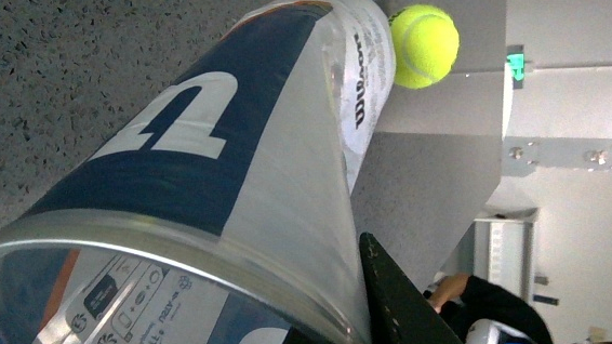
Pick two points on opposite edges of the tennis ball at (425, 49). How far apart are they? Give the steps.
Physical size ≈ 6.4 cm
Opposite edges: (421, 5), (429, 84)
Apparent size = sqrt((429 - 421)^2 + (84 - 5)^2) = 79 px
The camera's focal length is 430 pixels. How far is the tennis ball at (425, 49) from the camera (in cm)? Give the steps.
Distance from the camera = focal length * physical size / apparent size = 430 * 6.4 / 79 = 34.8 cm
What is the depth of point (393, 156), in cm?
43.8
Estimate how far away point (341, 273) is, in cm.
7.4
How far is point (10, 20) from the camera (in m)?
0.13
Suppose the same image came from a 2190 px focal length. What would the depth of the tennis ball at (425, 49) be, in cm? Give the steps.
Distance from the camera = focal length * physical size / apparent size = 2190 * 6.4 / 79 = 177.4 cm
